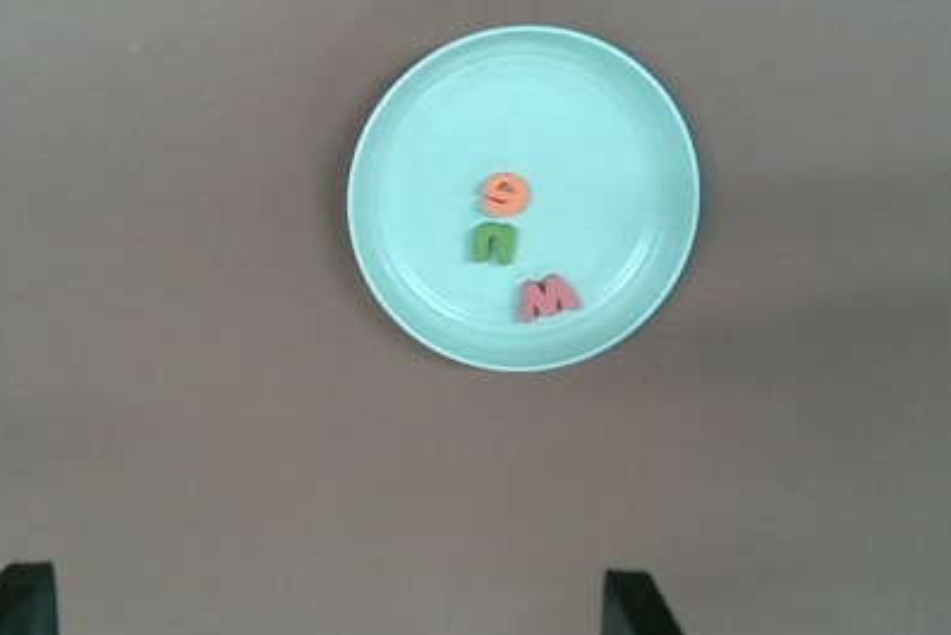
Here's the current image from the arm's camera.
Is the blue plate at pixel <544, 104> on the gripper's right or left side?
right
how far ahead along the gripper direction is the blue plate at pixel <544, 104>
Roughly is fine.
377mm
Do the fingers need to come up or go down in the wrist cam's view to aim at the blue plate at pixel <544, 104>?
up
